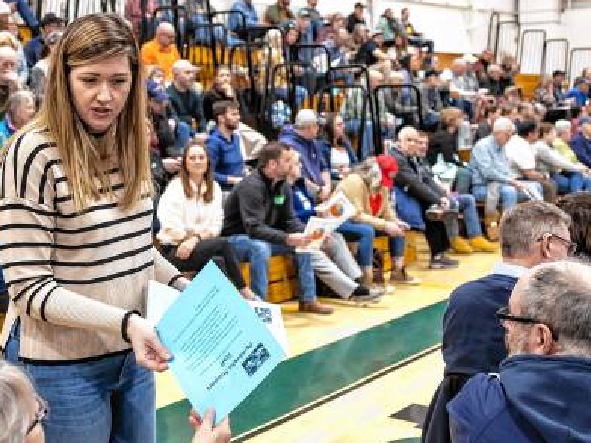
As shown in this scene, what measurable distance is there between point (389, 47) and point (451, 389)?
1132 centimetres

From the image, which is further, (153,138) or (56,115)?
(153,138)

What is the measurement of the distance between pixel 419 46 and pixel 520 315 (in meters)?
12.8

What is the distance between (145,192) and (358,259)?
16.6 ft

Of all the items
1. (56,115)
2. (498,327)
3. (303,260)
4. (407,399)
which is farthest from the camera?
(303,260)

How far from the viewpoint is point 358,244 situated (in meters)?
6.73

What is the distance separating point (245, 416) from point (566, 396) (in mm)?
2691

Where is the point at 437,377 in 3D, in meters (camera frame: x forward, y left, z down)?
(4.60, -0.74, 0.81)

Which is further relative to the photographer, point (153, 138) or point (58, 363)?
point (153, 138)

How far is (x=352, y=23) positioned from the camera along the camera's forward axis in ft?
43.7

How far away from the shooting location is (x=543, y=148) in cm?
986

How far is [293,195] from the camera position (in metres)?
6.49

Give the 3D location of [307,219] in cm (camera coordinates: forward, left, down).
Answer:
(649, -9, -1)

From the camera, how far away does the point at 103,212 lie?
1.66 m

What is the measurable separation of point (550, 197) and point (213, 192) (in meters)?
4.49

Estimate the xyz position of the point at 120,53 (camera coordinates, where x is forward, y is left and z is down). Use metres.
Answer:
(1.60, 0.32, -0.31)

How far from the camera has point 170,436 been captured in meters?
3.79

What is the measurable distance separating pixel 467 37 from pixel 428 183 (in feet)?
35.7

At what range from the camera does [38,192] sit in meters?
1.59

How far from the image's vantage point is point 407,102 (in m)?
10.1

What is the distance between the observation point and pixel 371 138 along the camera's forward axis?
30.5 ft

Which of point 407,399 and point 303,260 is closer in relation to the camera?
point 407,399

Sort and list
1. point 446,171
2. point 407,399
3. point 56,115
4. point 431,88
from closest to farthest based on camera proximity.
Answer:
point 56,115 < point 407,399 < point 446,171 < point 431,88
